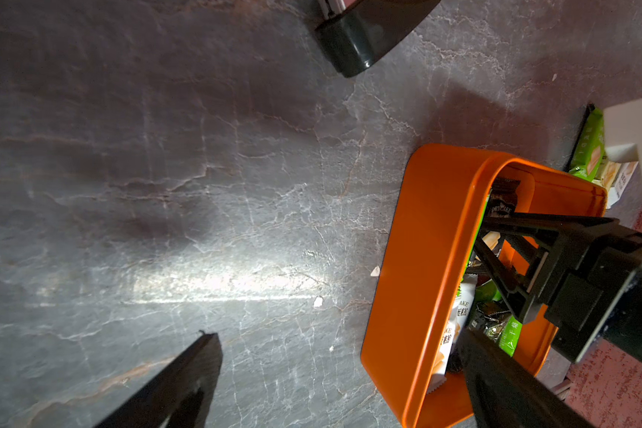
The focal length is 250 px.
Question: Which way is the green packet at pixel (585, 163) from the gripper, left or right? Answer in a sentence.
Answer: The green packet at pixel (585, 163) is positioned to the gripper's right.

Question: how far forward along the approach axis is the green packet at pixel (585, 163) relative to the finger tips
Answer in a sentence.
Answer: Along where the gripper points, the separation between its tips and the green packet at pixel (585, 163) is 20.6cm.

